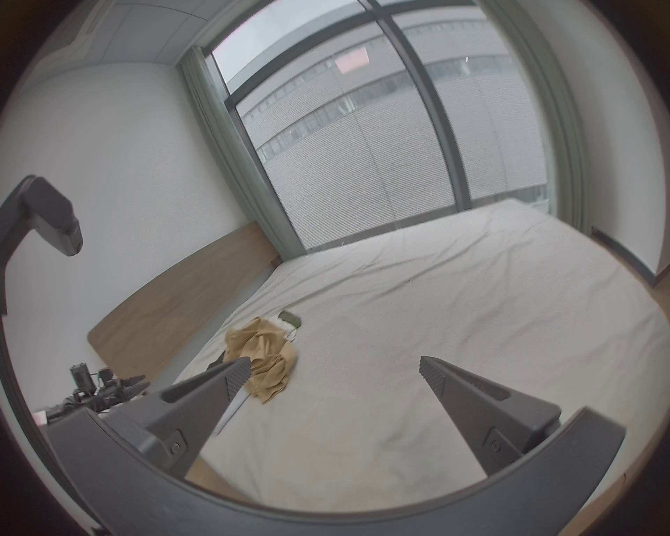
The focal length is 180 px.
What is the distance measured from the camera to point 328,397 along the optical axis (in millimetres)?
408

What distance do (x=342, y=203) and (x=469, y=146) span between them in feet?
3.383

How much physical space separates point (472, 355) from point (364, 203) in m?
1.272

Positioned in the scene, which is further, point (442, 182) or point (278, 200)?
point (278, 200)

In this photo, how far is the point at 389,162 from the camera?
117.8 cm

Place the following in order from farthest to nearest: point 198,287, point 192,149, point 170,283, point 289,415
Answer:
point 192,149 → point 198,287 → point 170,283 → point 289,415

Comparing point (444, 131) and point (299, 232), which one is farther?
point (299, 232)

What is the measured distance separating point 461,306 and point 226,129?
1.860m

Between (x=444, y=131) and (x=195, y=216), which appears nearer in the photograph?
(x=444, y=131)

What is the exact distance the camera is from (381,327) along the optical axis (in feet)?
1.783

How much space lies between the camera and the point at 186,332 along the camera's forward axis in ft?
2.702

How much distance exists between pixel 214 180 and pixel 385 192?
142.8 centimetres

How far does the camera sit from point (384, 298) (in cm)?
65.5

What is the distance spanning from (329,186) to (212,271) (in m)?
1.081

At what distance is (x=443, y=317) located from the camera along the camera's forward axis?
1.510 feet

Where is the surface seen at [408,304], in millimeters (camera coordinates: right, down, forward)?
(247, 118, 572)

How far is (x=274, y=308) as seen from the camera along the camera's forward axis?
938mm

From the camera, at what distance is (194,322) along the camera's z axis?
2.906 feet

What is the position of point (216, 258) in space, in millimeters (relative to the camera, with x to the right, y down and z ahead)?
(-825, -76, 1133)

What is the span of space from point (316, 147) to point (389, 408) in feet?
5.178

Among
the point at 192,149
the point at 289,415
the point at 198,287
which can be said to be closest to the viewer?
the point at 289,415

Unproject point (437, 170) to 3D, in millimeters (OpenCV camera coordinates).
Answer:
(750, -720, 1106)

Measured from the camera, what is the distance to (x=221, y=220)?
1300 mm
